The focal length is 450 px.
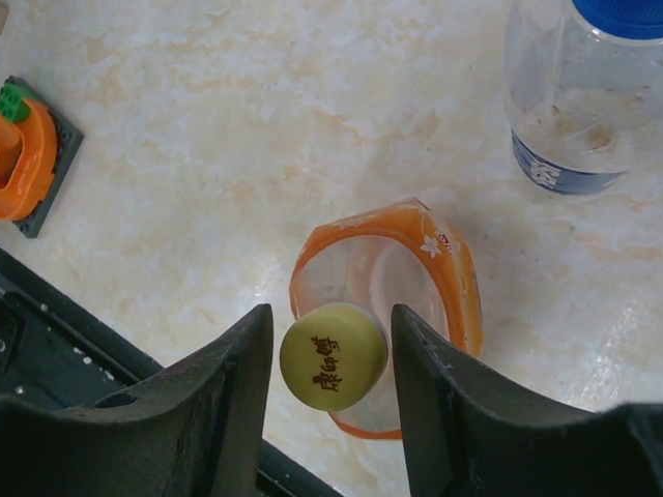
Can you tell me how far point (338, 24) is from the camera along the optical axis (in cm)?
34.3

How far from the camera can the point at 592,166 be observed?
138mm

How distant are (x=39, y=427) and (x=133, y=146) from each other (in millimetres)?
438

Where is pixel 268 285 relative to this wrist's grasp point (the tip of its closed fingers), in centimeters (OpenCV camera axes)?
(-5.1, 0.8, 21.7)

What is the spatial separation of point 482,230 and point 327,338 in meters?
0.202

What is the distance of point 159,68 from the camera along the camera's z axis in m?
0.417

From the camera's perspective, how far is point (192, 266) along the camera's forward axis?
39.8cm

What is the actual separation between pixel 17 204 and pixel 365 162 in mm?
363

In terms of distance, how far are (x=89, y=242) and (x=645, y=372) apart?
0.477 metres

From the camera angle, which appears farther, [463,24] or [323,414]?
[323,414]

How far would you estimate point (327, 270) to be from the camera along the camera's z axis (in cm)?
18.2

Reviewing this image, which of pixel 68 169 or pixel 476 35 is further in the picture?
pixel 68 169

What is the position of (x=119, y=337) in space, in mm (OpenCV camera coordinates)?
(-205, 86, 436)

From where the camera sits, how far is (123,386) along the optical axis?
0.426 metres

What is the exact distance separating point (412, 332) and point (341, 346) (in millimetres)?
24

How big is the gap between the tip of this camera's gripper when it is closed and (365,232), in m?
0.044

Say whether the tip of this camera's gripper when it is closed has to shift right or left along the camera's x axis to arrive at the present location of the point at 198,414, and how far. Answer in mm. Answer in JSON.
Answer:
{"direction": "left", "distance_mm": 21}

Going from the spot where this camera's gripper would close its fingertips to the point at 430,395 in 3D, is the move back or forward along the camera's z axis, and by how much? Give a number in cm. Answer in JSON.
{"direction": "back", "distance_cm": 6.3}

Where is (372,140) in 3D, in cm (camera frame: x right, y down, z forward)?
(3.0, -8.0, 33.1)

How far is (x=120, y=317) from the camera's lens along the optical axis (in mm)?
434

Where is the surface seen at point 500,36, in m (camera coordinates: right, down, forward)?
(0.113, -0.142, 0.295)

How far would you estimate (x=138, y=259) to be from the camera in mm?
425

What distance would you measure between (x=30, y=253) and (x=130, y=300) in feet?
0.504

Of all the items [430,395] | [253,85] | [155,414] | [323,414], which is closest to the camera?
[155,414]

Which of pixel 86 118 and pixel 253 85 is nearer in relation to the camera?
pixel 253 85

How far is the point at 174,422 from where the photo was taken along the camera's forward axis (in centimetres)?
6.1

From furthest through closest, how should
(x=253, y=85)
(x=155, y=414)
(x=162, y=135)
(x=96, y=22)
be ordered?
(x=96, y=22) > (x=162, y=135) > (x=253, y=85) > (x=155, y=414)
